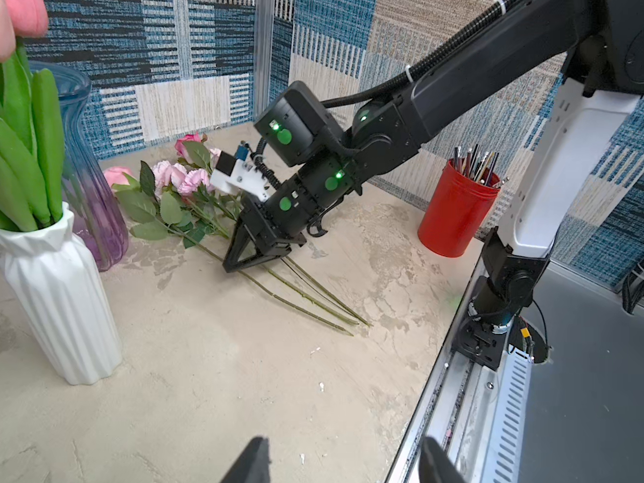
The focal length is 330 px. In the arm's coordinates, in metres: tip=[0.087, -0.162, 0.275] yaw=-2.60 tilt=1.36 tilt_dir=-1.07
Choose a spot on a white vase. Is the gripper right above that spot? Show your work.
White vase: pixel (47, 261)
Where the gripper would land: below the picture
Gap right in the picture: about -0.215 m
Gap up in the picture: about 0.157 m
Picture right, in the arm's axes = (cos(yaw), sin(yaw)) = (cos(-2.60), sin(-2.60)) = (-0.857, -0.516)
Picture up, in the arm's axes = (-sin(yaw), cos(yaw)) = (0.516, -0.857)
Move = gap right * picture right + gap up * picture up = -0.215 * (-0.857, -0.516) + 0.157 * (0.516, -0.857) = (0.265, -0.024) m
Target = tip + move = (0.087, -0.162) + (0.265, -0.024) = (0.352, -0.186) m
Length of the move = sqrt(0.265^2 + (-0.024)^2) = 0.266 m
Lined up (within 0.02 m)? 0.266 >= 0.02, so no
